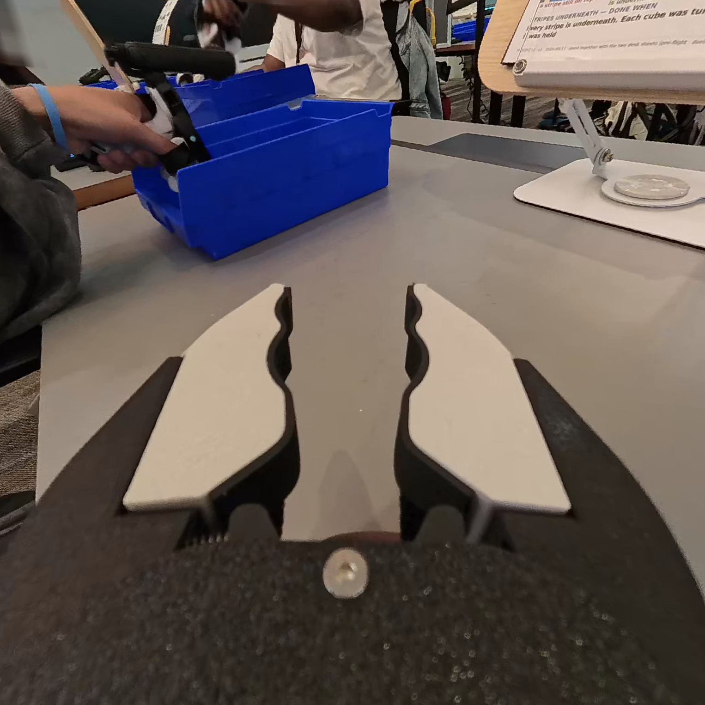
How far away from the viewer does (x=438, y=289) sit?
309 millimetres

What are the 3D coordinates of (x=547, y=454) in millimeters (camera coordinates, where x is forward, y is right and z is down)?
(72, 37, 18)

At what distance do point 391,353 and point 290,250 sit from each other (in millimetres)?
202

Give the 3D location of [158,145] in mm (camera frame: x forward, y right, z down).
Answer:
(390, -214, -232)

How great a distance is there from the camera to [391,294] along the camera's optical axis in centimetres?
31.3

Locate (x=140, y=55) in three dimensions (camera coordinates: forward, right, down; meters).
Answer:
(0.355, -0.219, -0.311)

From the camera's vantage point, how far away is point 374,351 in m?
0.266

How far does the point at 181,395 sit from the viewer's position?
82 mm

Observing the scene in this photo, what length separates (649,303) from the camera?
10.36 inches

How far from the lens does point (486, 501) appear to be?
6.5 cm

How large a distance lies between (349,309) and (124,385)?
0.583 feet

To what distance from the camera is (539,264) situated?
31.6 cm

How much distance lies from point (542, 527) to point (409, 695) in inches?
1.23

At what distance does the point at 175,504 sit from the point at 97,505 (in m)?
0.012

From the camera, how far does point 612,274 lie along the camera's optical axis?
0.959ft

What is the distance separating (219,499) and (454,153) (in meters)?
0.644

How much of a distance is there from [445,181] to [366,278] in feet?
0.842

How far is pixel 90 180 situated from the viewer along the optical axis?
2.161 feet
